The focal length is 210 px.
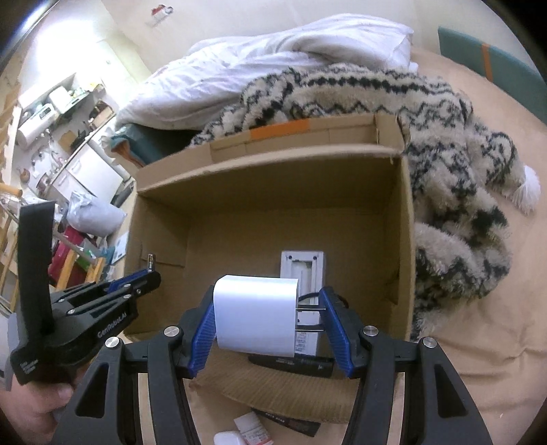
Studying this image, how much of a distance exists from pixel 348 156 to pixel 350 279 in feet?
0.42

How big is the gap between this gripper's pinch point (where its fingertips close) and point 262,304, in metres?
0.03

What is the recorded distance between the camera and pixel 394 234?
6.22 inches

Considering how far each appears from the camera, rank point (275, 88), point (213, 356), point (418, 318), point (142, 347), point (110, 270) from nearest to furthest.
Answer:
point (142, 347), point (418, 318), point (213, 356), point (275, 88), point (110, 270)

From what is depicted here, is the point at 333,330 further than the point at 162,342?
Yes

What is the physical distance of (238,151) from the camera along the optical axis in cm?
34.0

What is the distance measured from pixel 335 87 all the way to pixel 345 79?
2.9 centimetres

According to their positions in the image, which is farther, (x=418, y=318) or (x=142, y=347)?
(x=418, y=318)

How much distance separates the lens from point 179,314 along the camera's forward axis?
0.926 feet

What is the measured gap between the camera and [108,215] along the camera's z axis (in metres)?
1.50

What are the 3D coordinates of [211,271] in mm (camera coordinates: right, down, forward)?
(-84, 46, 278)

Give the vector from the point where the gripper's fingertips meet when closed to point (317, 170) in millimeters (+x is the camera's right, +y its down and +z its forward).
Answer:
(33, -87, 24)

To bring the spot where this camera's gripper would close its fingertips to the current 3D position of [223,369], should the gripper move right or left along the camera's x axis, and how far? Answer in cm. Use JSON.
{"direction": "left", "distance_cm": 4.9}

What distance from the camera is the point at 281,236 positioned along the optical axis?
0.809 feet

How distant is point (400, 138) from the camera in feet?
0.38

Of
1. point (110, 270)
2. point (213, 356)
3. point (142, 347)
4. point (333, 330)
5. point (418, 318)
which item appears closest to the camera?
point (142, 347)

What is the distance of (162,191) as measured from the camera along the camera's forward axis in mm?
214

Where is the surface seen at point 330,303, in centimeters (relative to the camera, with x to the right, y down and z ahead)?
(2.9, 3.3, 9.8)

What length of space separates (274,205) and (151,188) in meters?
0.15

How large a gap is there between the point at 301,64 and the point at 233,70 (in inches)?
6.87

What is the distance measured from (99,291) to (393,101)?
0.48 metres

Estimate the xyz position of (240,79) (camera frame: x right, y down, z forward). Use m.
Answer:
(-0.076, -0.371, 0.390)

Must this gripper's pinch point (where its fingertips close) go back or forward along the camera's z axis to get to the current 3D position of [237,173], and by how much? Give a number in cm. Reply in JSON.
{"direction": "forward", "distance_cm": 4.0}

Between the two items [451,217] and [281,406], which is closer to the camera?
[281,406]

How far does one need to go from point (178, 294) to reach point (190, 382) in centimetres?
13.3

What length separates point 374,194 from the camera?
0.585 feet

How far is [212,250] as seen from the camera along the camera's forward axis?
0.28m
